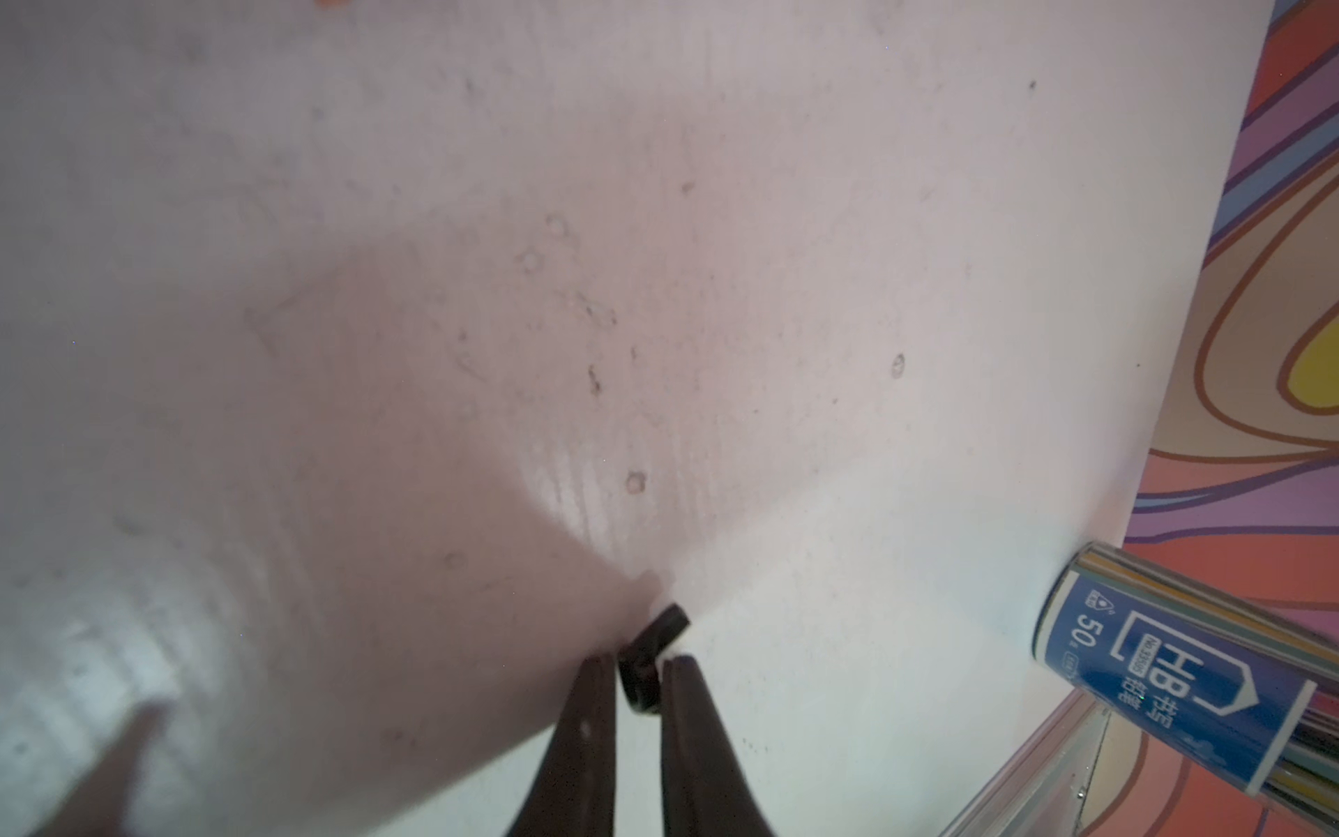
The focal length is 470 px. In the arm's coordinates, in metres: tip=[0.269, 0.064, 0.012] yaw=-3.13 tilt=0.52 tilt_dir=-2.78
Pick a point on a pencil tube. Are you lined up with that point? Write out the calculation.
Pencil tube: at (1187, 672)
Spot straight below the gripper: (637, 665)
Gap right in the image ≈ 0.226 m
Gap up in the image ≈ -0.069 m
Image right, in the arm's axes = (cos(yaw), sin(yaw)) = (cos(-3.13), sin(-3.13)) = (-1.000, -0.012)
Image up, in the arm's axes = (-sin(yaw), cos(yaw)) = (0.012, -1.000)
Move = gap right * image right + gap up * image up = 0.226 * (-1.000, -0.012) + (-0.069) * (0.012, -1.000) = (-0.227, 0.066) m
New position = tip + move = (0.269, 0.064) + (-0.227, 0.066) = (0.042, 0.130) m
Length of the move = sqrt((-0.227)^2 + 0.066^2) = 0.236 m
Lined up (within 0.02 m)? 0.236 >= 0.02, so no
